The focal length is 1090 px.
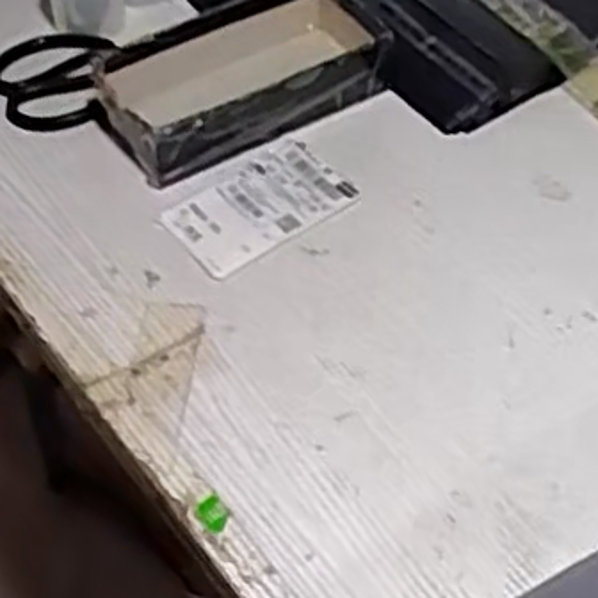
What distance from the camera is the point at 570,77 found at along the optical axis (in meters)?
0.857

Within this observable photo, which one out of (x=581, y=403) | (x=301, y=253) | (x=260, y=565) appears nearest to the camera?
(x=260, y=565)

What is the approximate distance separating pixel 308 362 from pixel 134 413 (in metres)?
0.117

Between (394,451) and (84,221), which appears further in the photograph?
(84,221)

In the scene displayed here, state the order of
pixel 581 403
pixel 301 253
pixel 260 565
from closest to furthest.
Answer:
pixel 260 565
pixel 581 403
pixel 301 253

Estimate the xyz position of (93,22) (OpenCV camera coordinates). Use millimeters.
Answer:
(-172, -232, 909)

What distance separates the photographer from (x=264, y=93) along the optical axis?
781mm

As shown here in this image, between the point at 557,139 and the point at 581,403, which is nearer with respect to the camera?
the point at 581,403

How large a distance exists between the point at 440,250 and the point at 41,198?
291mm

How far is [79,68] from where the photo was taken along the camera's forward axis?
849 mm

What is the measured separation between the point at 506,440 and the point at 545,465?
0.090ft

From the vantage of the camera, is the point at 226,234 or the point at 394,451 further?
the point at 226,234

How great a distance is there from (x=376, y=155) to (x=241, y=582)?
0.345 meters

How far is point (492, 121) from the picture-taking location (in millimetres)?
837

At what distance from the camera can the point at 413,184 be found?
795 mm

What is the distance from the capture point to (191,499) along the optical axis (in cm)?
64.0

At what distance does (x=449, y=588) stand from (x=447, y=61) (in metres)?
0.430

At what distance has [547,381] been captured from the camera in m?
0.693

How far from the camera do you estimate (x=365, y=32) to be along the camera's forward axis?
2.771ft

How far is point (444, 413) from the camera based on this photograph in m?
0.679

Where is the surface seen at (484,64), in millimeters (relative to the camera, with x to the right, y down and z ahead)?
(146, -183, 851)

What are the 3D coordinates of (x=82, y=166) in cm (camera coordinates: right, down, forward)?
(-16.2, -9.9, 81.3)

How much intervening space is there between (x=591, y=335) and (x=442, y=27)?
308 millimetres
